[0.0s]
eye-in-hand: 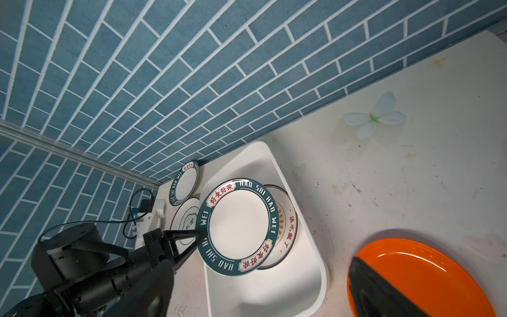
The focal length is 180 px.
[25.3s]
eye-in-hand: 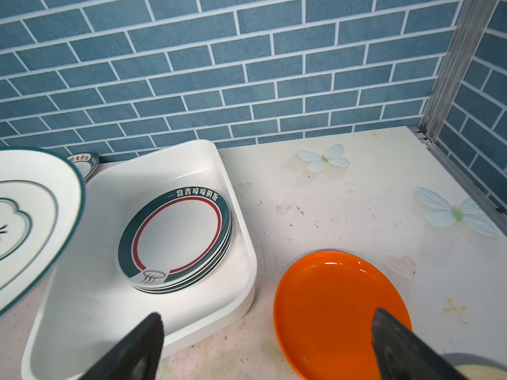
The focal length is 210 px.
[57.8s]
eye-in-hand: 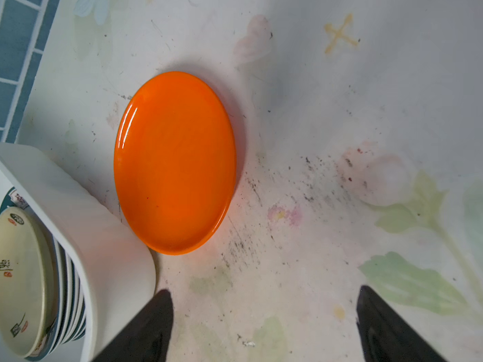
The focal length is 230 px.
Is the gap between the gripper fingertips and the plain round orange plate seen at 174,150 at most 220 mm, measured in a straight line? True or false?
True

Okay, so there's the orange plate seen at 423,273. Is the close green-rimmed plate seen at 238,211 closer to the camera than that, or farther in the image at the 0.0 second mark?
Farther

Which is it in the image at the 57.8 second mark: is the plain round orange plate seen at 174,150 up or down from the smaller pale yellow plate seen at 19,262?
Up

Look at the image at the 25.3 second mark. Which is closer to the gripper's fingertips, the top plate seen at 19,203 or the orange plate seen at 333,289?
The orange plate

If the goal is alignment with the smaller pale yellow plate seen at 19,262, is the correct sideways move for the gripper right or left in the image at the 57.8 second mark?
Left

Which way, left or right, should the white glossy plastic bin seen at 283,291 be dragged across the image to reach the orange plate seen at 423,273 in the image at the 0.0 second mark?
Right

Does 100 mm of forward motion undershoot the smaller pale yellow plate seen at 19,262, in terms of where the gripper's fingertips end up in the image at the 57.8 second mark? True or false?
True

